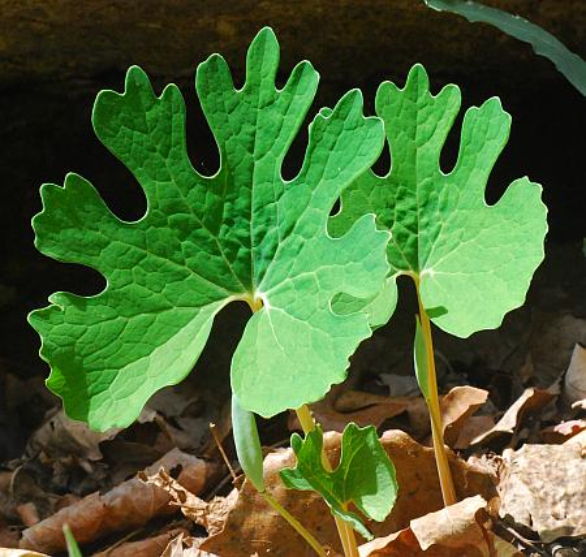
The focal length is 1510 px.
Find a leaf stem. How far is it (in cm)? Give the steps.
Location: (436, 409)
Endpoints: (416, 276), (447, 505)
Span in the image = √((447 - 416)² + (505 - 276)²) = 231 px
Real span ≈ 7.9 cm
Depth = focal length · real span / span in the image = 1510 · 7.9 / 231 = 51.6 cm
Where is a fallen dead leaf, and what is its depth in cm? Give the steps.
Location: (314, 512)
Endpoints: (202, 545), (483, 470)
Span in the image = √((483 - 202)² + (545 - 470)²) = 291 px
Real span ≈ 10.3 cm
Depth = focal length · real span / span in the image = 1510 · 10.3 / 291 = 53.4 cm
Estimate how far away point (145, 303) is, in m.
0.473
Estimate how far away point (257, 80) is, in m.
0.487
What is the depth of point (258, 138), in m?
0.487
